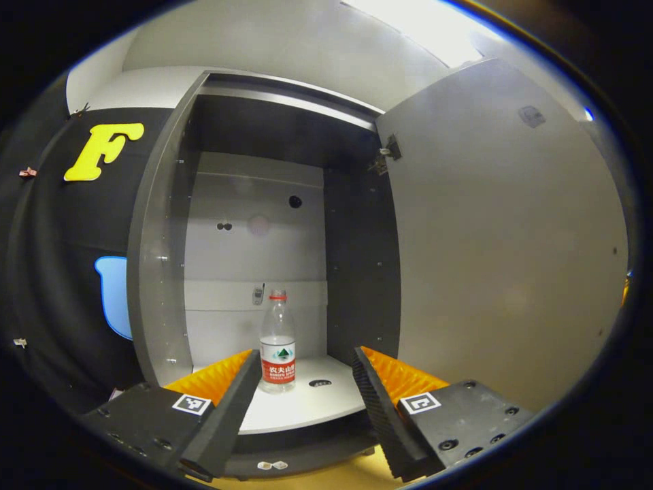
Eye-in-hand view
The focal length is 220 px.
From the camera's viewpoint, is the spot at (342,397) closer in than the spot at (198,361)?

yes

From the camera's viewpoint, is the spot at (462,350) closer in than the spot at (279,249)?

yes

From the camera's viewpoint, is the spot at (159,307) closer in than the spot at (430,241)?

yes

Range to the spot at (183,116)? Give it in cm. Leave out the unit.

19.9

